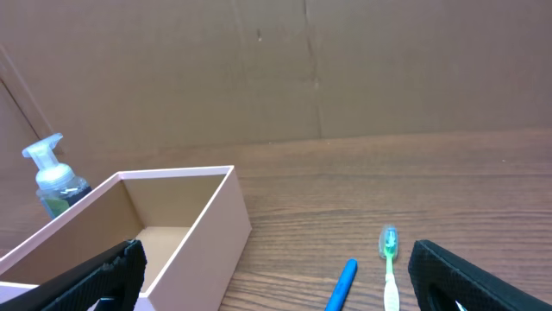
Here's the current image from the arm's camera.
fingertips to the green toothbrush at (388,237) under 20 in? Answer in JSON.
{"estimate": true}
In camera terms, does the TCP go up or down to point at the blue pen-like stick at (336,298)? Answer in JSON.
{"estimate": "down"}
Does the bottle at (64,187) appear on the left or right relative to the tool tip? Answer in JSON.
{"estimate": "left"}
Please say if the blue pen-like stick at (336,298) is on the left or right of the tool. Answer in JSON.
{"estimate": "right"}
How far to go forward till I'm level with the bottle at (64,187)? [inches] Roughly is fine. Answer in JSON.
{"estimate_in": 10}
